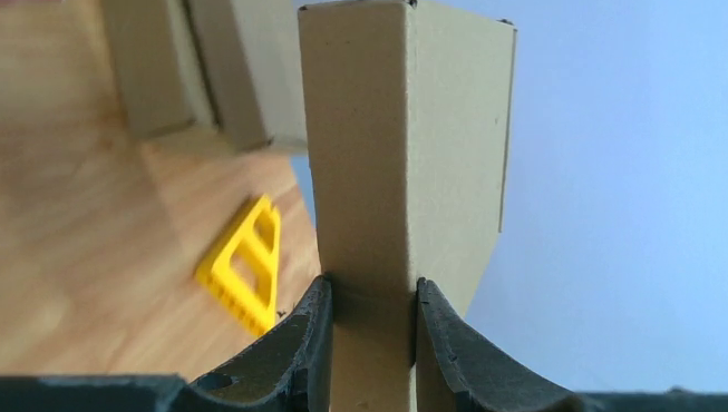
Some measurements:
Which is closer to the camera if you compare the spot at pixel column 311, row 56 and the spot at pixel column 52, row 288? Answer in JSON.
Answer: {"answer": "spot at pixel column 311, row 56"}
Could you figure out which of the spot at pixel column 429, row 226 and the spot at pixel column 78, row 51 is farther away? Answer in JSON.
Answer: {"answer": "spot at pixel column 78, row 51"}
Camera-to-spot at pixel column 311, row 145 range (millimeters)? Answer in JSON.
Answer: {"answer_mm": 118}
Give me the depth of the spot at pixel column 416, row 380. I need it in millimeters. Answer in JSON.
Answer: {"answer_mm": 130}
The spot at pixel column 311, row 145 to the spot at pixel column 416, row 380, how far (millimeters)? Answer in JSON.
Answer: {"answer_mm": 69}
